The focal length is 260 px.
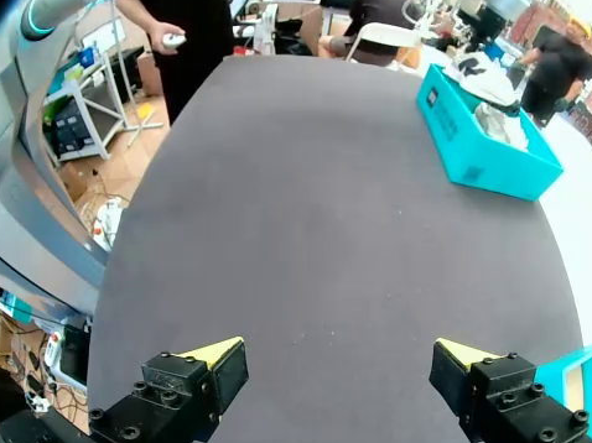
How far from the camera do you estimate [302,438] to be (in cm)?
23.8

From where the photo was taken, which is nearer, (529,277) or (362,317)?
(362,317)

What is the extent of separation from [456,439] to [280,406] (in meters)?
0.258

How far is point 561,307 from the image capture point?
0.314 m

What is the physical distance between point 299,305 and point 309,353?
67 mm

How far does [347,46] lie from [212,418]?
2.056 m

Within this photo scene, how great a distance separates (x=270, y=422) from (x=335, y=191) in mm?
376

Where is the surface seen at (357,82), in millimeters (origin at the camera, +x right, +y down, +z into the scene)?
(170, -437, 711)

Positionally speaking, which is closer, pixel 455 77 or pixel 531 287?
pixel 531 287

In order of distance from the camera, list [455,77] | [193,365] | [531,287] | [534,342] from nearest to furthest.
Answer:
[193,365] → [534,342] → [531,287] → [455,77]

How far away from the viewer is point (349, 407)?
261mm

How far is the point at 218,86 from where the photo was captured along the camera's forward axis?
678 mm

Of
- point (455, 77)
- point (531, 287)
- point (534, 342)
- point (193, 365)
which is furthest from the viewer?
point (455, 77)

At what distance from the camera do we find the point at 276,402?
266 millimetres

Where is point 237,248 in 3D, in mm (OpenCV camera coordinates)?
(-90, 39, 387)

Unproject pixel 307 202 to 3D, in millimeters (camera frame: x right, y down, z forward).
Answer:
(19, -32, 437)

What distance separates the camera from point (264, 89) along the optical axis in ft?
2.158

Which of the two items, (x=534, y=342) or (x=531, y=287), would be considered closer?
(x=534, y=342)

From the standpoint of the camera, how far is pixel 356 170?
1.587ft

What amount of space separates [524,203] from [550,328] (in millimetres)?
329

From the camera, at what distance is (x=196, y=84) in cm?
88.3

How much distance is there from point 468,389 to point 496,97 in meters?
0.553

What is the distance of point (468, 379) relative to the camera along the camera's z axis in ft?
0.203
